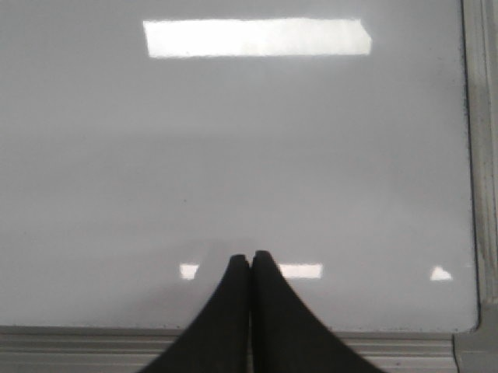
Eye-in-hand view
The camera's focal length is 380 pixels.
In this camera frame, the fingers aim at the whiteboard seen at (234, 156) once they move up.
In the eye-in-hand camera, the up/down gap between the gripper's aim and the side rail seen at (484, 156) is 2.1 cm up.
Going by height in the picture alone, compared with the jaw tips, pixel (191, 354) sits lower.
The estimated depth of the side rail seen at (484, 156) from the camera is 16.7 cm.
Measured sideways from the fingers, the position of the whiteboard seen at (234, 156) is 0.7 cm to the left.
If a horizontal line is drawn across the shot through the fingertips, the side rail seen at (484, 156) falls above it.
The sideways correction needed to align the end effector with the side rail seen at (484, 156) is 10.1 cm to the right.
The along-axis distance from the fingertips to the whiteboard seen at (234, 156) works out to 5.9 cm.
